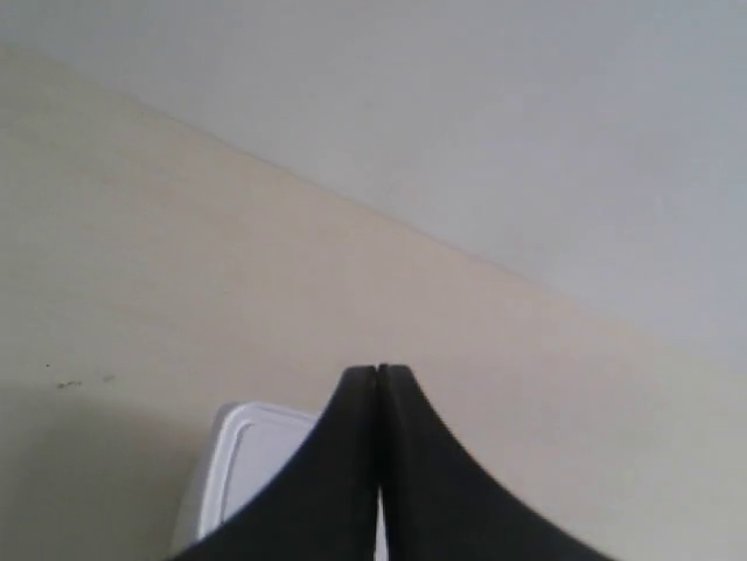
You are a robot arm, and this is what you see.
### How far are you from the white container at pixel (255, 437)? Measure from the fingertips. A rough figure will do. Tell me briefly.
About 25 centimetres straight-line.

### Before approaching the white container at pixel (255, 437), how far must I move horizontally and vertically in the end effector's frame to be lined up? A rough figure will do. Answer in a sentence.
The gripper should go 7 centimetres to the left and 15 centimetres down.

